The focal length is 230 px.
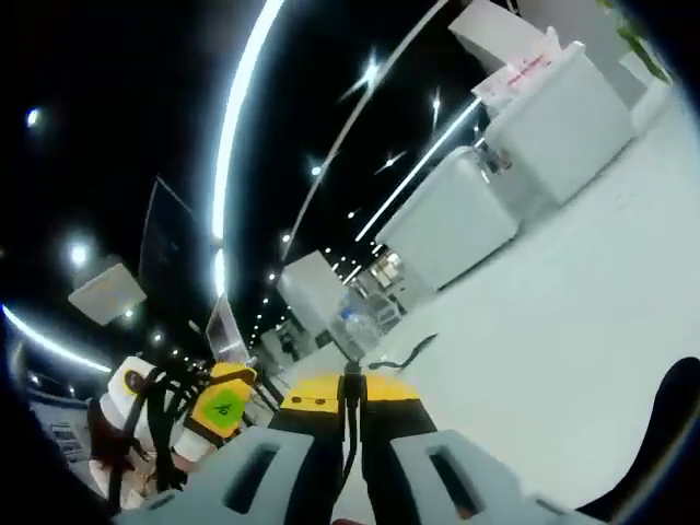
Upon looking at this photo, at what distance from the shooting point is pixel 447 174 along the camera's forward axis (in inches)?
21.06

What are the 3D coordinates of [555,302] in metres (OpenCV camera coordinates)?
(0.205, 0.041, 0.177)

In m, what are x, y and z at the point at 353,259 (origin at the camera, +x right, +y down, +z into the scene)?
(-0.138, -0.078, 5.204)

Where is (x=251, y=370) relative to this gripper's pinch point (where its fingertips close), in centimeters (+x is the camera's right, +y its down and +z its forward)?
(-7.6, 0.8, -1.2)

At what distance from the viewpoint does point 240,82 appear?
3.899 feet

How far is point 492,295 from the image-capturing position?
0.346 m

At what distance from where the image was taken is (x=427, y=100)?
3.081 metres

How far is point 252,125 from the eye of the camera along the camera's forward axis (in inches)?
80.79

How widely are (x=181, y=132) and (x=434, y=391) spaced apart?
8.456ft

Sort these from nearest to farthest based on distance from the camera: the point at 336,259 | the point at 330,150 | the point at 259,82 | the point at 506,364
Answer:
the point at 506,364 → the point at 259,82 → the point at 330,150 → the point at 336,259

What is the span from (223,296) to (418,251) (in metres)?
0.650

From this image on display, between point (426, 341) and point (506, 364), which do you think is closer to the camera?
point (506, 364)

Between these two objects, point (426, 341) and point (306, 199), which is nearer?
point (426, 341)

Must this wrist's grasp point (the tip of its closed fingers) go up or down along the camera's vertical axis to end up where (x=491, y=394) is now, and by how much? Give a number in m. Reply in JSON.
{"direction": "down", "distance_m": 0.055}

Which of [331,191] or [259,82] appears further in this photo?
[331,191]

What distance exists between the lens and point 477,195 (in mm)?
523

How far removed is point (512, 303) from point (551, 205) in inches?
17.03

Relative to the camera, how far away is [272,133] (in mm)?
2330

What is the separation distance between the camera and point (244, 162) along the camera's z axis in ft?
7.956

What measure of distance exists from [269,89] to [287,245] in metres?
3.086

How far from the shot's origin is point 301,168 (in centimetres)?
313.3

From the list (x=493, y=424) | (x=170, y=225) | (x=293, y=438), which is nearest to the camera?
(x=293, y=438)

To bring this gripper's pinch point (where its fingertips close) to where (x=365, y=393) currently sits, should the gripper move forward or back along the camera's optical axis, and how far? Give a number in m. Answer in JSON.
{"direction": "back", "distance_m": 0.040}

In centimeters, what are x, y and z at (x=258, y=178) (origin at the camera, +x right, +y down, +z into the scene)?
(-138.6, -115.6, 280.8)

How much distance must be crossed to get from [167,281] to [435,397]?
100.5 centimetres

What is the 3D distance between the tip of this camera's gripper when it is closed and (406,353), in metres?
0.325

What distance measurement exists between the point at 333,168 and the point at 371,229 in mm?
1804
